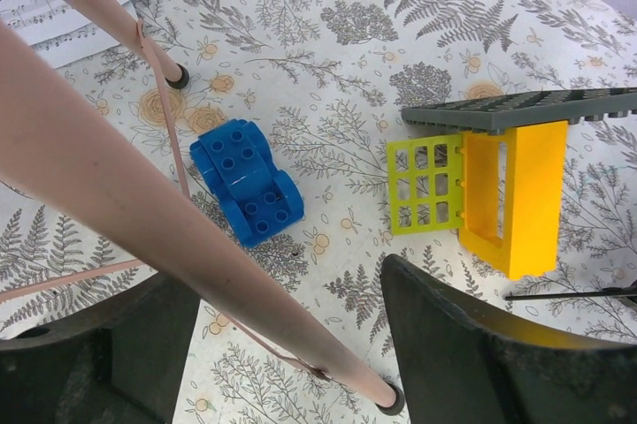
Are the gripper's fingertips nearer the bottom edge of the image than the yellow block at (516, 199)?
yes
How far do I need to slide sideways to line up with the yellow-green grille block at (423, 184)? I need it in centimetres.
right by 10.0
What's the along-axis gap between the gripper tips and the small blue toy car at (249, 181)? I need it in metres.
0.114
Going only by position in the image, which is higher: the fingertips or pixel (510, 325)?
the fingertips
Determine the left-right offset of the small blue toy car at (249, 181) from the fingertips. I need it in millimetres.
left by 31
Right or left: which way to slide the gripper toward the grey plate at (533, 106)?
right
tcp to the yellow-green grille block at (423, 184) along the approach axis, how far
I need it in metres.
0.124
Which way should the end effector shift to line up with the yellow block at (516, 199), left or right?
right
